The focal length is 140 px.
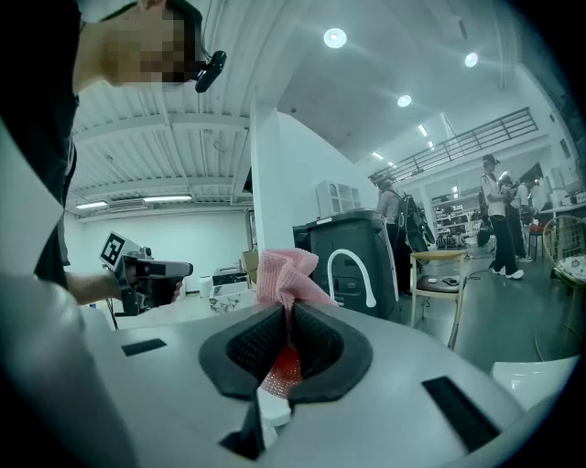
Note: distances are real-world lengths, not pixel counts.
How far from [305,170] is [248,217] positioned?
205.2cm

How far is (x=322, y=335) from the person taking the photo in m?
0.068

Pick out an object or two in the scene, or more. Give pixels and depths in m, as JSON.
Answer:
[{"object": "scrubber", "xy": [285, 275], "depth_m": 0.103}]

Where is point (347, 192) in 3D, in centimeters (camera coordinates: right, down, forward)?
(115.7, -79.2, 269.1)

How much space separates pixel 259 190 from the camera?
1.005 m

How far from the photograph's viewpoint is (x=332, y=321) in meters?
0.068

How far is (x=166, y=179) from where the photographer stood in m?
2.206

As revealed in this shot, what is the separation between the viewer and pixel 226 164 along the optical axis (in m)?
2.407

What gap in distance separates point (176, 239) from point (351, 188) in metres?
4.376

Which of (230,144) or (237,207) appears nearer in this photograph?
(230,144)

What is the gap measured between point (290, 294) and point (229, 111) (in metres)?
2.233

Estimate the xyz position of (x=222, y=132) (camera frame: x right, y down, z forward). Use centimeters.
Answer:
(-102.7, -145.9, 166.1)

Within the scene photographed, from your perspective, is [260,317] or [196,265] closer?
[260,317]

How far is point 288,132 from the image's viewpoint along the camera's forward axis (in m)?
2.570

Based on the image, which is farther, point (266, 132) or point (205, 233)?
point (205, 233)

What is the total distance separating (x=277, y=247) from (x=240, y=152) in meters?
2.072

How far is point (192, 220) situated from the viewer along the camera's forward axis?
3.185 metres

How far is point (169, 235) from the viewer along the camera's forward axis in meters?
2.851
